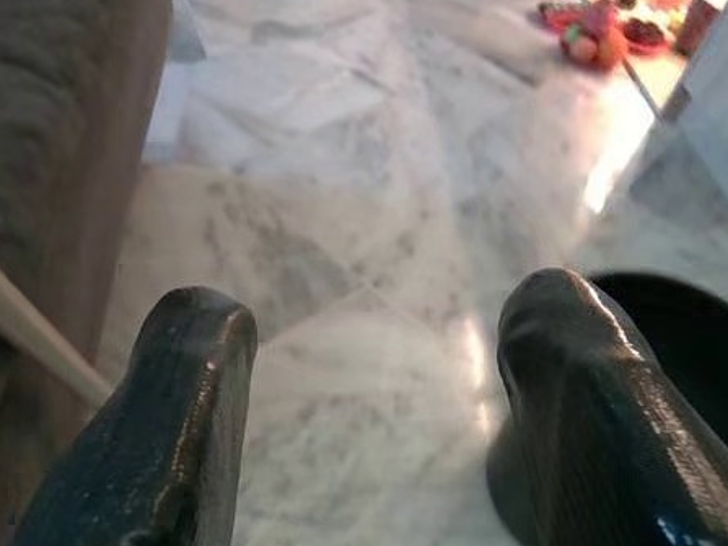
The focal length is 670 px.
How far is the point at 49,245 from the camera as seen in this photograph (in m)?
0.358

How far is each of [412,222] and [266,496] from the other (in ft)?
1.856

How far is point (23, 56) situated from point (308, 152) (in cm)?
87.6

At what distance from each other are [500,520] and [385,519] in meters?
0.148

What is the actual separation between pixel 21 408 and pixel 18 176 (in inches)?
4.83

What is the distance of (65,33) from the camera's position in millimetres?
448

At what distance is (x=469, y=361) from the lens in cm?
99.7

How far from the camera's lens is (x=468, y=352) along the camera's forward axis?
3.304 ft

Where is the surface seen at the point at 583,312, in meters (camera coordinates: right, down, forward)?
(0.029, 0.005, 0.090)

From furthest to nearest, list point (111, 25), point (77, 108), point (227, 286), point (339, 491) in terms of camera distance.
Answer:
point (227, 286) → point (339, 491) → point (111, 25) → point (77, 108)

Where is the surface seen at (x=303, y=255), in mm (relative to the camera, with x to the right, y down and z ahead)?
(-100, -29, 1084)

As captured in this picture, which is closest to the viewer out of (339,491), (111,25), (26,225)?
(26,225)

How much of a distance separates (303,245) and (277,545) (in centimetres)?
49.3

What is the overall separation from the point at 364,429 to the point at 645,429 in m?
0.846

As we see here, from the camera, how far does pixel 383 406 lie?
0.917m

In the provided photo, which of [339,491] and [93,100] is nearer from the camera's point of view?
[93,100]

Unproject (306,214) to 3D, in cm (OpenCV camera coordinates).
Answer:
(-10.0, -10.1, 115.0)

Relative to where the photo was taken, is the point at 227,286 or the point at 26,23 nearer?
the point at 26,23

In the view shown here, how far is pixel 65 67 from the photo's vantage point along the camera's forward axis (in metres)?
0.429

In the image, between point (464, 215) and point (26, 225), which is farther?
point (464, 215)

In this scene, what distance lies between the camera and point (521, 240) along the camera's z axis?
120.9cm

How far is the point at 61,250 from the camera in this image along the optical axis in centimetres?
38.2

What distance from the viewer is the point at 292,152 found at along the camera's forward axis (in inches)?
49.58
